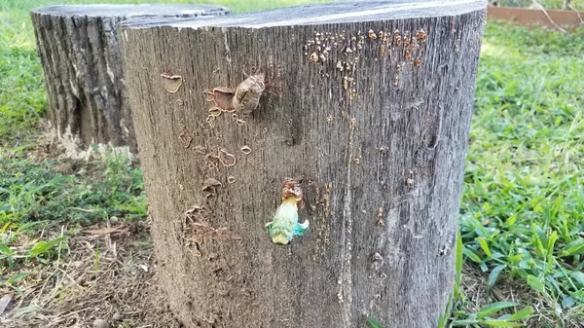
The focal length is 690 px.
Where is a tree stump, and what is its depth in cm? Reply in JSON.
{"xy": [91, 69], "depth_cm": 78.0}
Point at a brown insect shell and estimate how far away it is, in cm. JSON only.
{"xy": [249, 93], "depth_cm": 43.9}
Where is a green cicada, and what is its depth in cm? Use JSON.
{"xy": [287, 215], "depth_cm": 45.0}
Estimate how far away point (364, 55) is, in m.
0.441
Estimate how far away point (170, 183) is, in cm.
50.0
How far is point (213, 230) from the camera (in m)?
0.491
